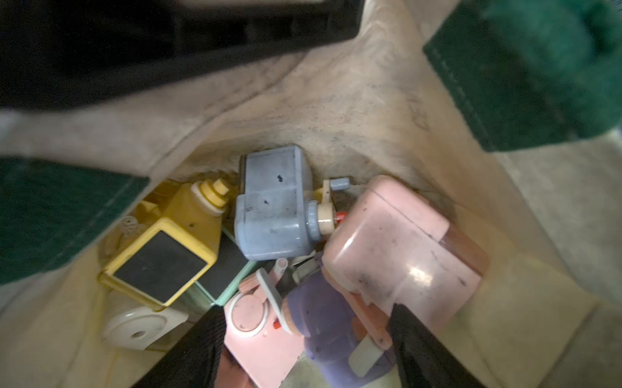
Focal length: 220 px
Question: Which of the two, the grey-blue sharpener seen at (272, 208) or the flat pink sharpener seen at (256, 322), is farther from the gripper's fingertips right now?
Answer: The flat pink sharpener

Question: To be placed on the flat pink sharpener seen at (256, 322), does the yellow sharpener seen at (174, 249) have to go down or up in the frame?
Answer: Down

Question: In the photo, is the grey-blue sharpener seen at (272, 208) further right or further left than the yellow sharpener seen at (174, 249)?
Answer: Right

